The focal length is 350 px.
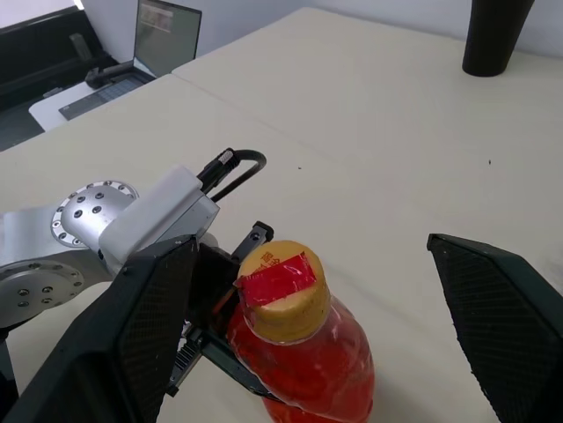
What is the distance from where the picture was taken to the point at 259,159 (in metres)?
0.233

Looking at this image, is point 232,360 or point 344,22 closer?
point 232,360

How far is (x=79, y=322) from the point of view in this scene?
0.061 m

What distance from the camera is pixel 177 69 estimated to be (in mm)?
710

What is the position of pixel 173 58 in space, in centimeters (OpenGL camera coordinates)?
(-27.6, 40.0, -89.7)

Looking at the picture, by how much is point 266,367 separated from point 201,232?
6.5cm

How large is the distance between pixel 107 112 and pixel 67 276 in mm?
496

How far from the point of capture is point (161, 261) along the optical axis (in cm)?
7.7

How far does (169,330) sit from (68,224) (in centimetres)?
15.8

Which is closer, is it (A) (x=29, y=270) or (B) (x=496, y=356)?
(B) (x=496, y=356)

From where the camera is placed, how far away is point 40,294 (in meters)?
0.214

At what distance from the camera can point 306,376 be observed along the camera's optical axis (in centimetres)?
13.5

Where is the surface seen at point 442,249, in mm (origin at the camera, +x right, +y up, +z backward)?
(46, -11, -97)

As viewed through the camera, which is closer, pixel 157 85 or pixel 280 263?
pixel 280 263

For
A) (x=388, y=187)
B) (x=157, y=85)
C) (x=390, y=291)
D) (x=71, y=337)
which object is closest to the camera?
(x=71, y=337)

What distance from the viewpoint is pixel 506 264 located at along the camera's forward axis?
0.242 feet

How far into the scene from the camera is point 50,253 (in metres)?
0.200

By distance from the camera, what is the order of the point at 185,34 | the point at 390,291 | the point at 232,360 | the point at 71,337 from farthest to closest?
the point at 185,34 > the point at 390,291 > the point at 232,360 > the point at 71,337

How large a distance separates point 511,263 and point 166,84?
69.8cm

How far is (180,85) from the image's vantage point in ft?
2.140

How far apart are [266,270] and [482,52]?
1.787 feet

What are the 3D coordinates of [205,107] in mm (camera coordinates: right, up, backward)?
(-124, 174, -578)

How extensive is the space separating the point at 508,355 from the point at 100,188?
21.1 cm
